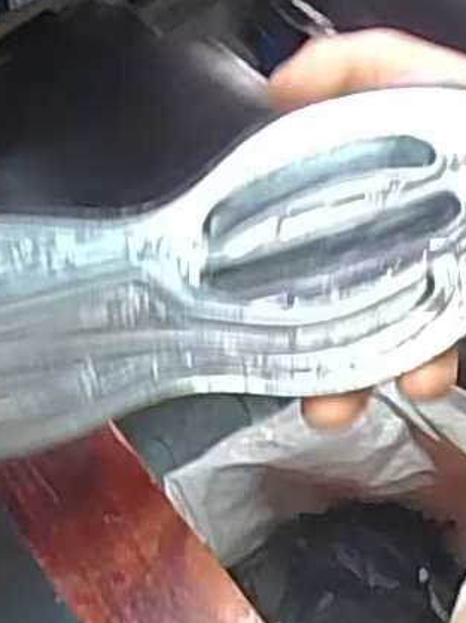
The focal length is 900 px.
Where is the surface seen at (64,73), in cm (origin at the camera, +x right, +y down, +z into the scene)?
(-32.9, -46.6, 176.6)

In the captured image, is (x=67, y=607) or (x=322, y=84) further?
(x=67, y=607)

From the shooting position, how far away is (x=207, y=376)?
0.319m

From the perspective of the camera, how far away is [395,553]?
1.063 metres

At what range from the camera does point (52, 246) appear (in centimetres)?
31.7

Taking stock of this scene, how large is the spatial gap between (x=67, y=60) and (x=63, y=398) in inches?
60.94

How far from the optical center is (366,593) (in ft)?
3.435

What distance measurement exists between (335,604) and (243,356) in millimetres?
797

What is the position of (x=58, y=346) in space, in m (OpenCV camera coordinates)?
(-0.061, 0.012, 0.316)

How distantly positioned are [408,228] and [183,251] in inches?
3.22

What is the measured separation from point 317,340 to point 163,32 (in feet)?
5.068

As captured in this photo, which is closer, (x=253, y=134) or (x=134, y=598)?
(x=253, y=134)

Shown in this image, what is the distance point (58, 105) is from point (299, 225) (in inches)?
61.79

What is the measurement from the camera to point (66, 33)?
68.03 inches

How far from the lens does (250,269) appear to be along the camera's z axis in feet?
1.051

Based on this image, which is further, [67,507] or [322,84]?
[67,507]

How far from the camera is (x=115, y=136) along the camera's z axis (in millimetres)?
1855

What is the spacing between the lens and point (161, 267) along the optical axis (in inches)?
12.57

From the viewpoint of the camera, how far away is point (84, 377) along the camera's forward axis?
31.8cm

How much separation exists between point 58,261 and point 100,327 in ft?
0.089

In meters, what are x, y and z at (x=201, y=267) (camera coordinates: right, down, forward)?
(-0.011, -0.016, 0.320)
